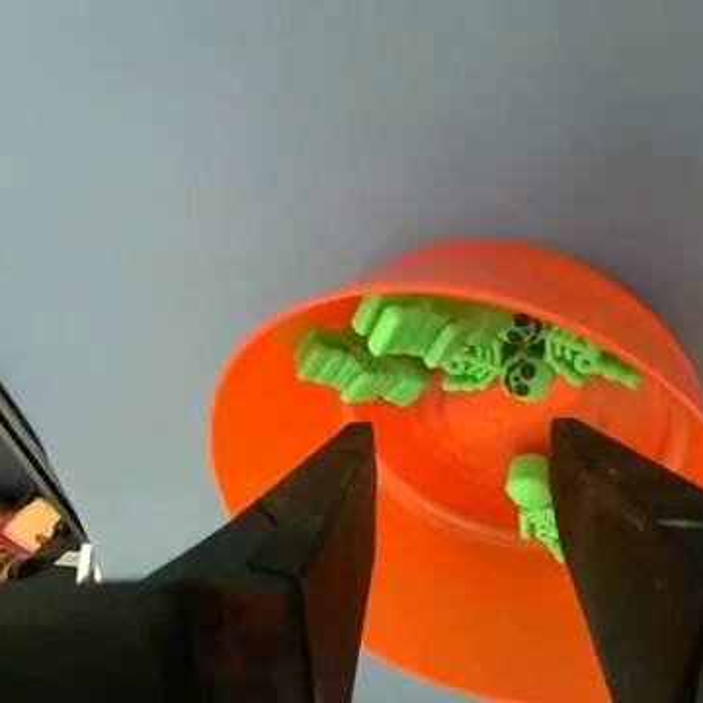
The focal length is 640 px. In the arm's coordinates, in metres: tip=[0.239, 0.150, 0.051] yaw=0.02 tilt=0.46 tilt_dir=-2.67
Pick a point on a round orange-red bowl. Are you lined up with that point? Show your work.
Round orange-red bowl: pixel (635, 362)
Spot straight below the gripper: (523, 339)
Error right in the image ≈ 0.024 m
Error up in the image ≈ 0.019 m, ignoring height (the point only appears below the landing spot because of the viewpoint)
Image right, in the arm's axes = (cos(yaw), sin(yaw)) = (cos(0.02), sin(0.02)) = (1.000, 0.020)
Image up, in the arm's axes = (-sin(yaw), cos(yaw)) = (-0.020, 1.000)
Move = error right × image right + error up × image up = 0.024 × (1.000, 0.020) + 0.019 × (-0.020, 1.000) = (0.024, 0.019) m
New position = tip + move = (0.239, 0.150) + (0.024, 0.019) = (0.263, 0.169) m
Distance to move = √(0.024² + 0.019²) = 0.031 m
Lined up (within 0.02 m)? 0.031 ≥ 0.02, so no
